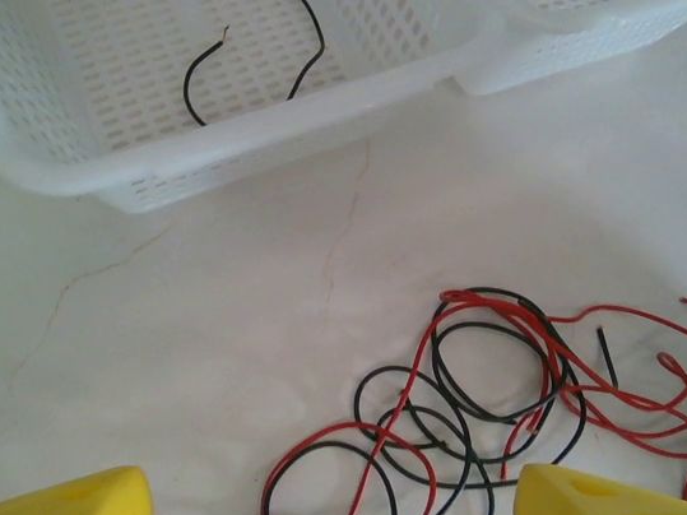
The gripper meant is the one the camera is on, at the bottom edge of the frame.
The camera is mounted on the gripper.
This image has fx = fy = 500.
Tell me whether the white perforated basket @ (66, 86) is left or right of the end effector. left
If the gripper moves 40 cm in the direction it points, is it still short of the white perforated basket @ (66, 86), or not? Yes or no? no
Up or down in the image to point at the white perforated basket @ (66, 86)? up
